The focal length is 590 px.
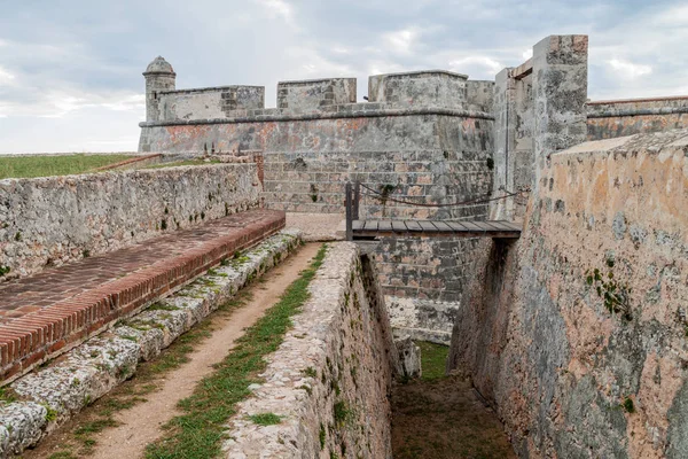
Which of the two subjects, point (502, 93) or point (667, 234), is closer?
point (667, 234)

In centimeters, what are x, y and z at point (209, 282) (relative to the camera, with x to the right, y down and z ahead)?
(-143, 57, 632)

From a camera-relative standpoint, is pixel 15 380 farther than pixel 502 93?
No

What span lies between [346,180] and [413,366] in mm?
5363

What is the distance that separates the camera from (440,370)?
12.7m

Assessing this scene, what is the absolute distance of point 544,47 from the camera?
8617mm

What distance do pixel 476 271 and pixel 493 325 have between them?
6.89 feet

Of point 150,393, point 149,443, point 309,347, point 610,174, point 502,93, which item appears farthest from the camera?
point 502,93

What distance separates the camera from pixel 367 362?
7.68 metres

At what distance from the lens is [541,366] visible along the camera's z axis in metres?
7.25

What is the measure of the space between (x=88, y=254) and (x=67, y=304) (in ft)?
5.70

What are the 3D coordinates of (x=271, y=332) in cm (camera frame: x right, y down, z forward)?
(-64, 91, 526)

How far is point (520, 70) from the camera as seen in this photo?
10391 mm

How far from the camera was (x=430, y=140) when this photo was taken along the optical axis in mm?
14430

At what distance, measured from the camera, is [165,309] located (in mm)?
5230

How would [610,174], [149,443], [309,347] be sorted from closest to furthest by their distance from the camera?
1. [149,443]
2. [309,347]
3. [610,174]

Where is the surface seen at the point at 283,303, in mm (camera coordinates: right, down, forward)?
(-640, 787, 6324)

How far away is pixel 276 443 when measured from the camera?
3229 millimetres

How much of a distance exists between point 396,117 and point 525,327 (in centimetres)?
794

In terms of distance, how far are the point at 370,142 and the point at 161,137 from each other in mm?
6777

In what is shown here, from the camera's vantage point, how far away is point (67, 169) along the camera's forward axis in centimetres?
951

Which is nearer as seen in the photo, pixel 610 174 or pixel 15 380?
pixel 15 380

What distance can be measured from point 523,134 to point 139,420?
948cm
